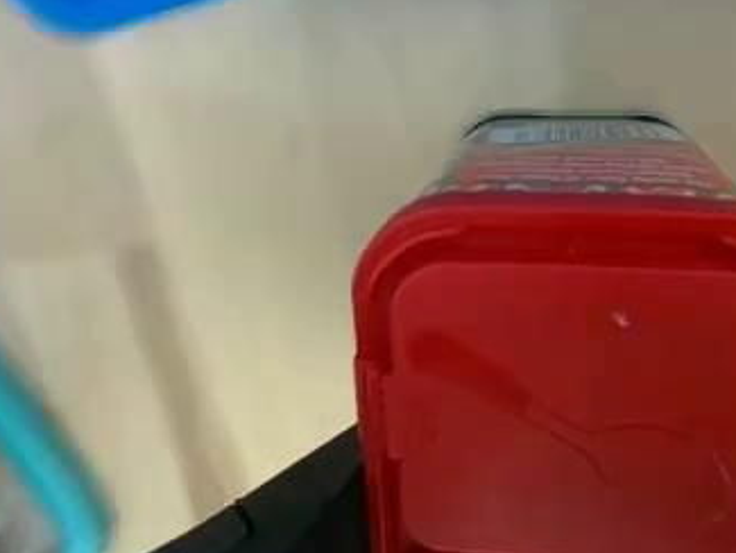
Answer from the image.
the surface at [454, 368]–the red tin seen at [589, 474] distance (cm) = 1.8
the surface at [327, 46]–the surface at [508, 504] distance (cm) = 10.4
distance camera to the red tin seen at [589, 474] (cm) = 7.2
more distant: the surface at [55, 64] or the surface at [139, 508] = surface at [139, 508]
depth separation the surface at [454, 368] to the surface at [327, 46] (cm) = 7.8
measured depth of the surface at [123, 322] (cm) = 18.9
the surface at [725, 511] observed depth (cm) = 7.0
